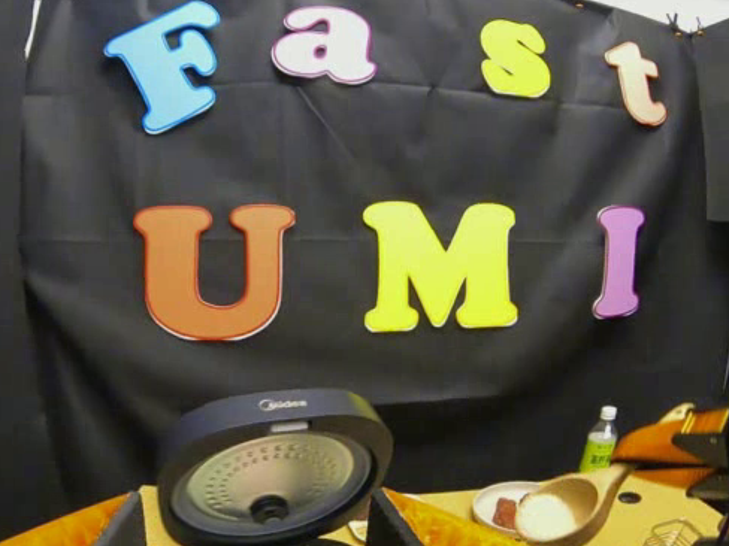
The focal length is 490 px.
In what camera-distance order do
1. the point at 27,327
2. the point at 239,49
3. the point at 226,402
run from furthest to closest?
1. the point at 239,49
2. the point at 27,327
3. the point at 226,402

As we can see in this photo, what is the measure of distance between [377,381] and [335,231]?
1.133ft

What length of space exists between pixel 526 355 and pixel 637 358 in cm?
30.7

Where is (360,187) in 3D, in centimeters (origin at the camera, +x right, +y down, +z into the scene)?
(-0.4, -19.2, 93.1)

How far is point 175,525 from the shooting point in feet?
1.185

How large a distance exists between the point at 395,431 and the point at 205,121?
2.661ft

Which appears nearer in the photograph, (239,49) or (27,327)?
(27,327)

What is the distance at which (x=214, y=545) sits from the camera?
397mm

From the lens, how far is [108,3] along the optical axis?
2.633 ft

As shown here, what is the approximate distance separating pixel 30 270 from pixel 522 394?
106.2 cm

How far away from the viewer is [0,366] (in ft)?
2.178

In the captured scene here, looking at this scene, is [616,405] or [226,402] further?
[616,405]

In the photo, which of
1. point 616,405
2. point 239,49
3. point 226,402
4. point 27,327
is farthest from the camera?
point 616,405

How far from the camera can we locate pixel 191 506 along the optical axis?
0.370 metres

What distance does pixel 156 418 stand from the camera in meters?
0.833

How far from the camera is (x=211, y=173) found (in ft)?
2.877

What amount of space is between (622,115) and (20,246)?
1.388 meters

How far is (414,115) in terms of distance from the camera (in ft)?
3.081

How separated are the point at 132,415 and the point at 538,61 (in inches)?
49.78

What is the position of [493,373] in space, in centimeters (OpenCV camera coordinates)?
(28.0, 23.5, 96.7)

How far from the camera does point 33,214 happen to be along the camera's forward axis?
76.2 centimetres

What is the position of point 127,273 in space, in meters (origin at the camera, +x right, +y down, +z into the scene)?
(-0.450, -0.002, 0.833)

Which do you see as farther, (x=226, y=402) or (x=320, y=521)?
(x=320, y=521)
